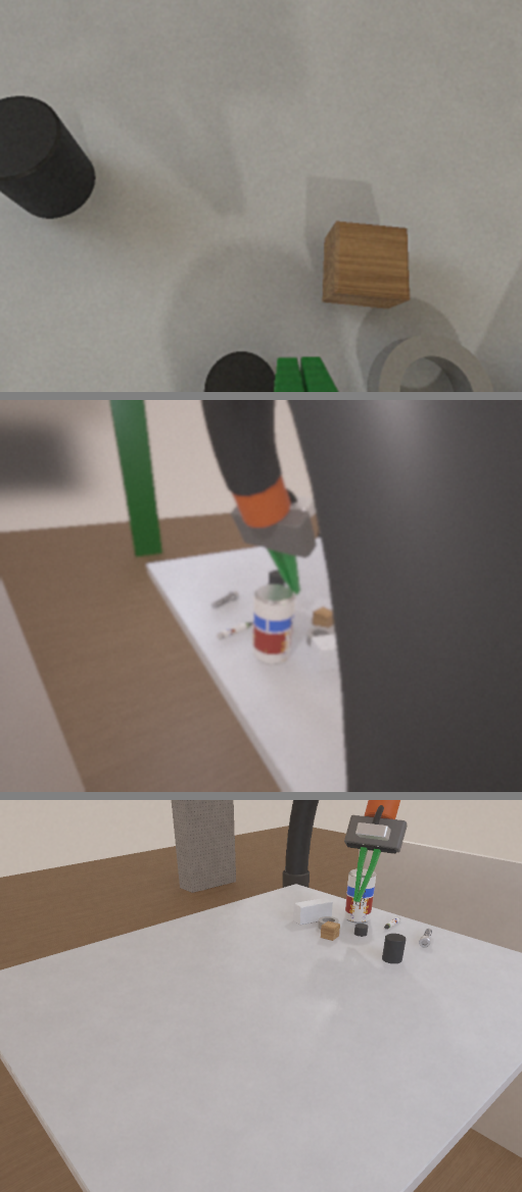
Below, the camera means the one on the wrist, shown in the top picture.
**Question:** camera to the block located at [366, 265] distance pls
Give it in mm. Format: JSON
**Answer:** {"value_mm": 194}

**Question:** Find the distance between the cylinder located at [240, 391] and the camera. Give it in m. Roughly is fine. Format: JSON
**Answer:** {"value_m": 0.18}

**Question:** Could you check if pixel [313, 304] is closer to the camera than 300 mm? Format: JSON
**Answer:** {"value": true}

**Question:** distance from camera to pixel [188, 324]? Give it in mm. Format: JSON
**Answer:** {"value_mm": 213}

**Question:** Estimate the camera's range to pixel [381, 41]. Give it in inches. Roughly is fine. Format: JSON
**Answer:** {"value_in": 11}

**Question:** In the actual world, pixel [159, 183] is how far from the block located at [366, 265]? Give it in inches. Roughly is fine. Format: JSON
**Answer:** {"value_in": 5}

